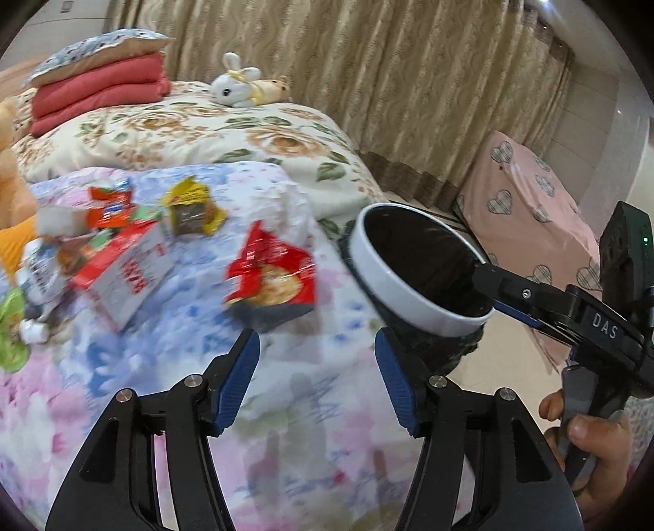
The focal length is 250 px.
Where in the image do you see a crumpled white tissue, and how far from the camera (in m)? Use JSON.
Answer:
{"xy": [292, 204], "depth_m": 0.237}

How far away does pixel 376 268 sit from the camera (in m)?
0.225

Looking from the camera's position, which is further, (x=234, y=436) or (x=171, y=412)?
(x=234, y=436)

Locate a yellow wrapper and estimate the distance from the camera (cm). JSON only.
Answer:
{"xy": [192, 208], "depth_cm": 22.1}

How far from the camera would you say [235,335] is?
178 mm

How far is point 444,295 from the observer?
0.347 meters

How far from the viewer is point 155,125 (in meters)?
0.433

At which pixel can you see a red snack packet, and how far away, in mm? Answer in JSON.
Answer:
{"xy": [272, 273], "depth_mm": 184}

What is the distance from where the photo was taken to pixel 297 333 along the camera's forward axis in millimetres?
192

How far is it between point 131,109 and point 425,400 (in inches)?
34.91

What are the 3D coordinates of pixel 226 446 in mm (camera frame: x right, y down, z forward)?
(-52, 106, 116)

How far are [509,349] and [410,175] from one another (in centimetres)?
131.6

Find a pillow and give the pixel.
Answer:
(98, 90)

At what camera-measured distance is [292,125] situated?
0.556 meters

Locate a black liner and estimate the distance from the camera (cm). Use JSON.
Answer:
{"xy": [413, 265], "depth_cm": 38.7}

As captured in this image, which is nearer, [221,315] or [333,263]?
[221,315]

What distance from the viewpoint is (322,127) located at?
2.124ft

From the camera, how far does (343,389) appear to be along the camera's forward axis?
0.164 meters

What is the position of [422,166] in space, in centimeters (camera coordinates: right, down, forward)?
(76.8, -73.1, 157.8)

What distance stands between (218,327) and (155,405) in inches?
4.55

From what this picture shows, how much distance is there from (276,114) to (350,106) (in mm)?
946

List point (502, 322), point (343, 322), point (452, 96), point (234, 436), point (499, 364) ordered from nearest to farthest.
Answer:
1. point (234, 436)
2. point (343, 322)
3. point (499, 364)
4. point (502, 322)
5. point (452, 96)
